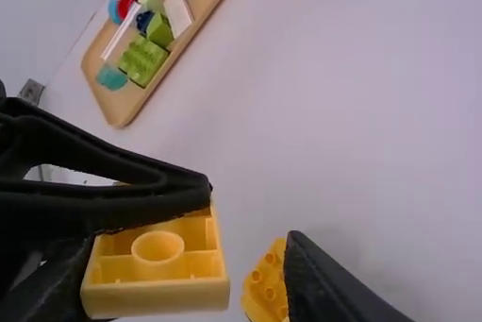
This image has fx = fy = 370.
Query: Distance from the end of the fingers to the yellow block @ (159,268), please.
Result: 14 mm.
